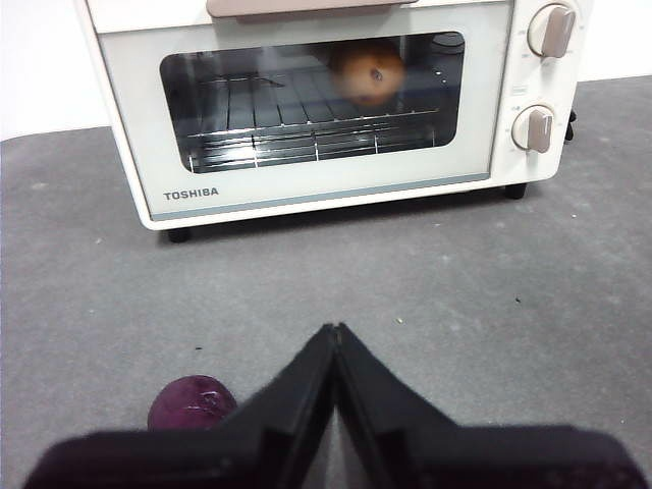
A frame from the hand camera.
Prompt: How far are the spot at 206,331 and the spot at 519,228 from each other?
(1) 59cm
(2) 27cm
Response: 2

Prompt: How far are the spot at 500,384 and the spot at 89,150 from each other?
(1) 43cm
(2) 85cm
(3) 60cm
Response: 3

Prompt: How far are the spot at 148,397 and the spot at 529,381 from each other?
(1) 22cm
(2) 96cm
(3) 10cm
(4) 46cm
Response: 1

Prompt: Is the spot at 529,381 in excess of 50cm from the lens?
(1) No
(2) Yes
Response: 1

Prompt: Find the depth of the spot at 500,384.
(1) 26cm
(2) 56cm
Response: 1

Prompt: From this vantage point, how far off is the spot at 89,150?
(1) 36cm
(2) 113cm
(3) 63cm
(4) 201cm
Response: 3

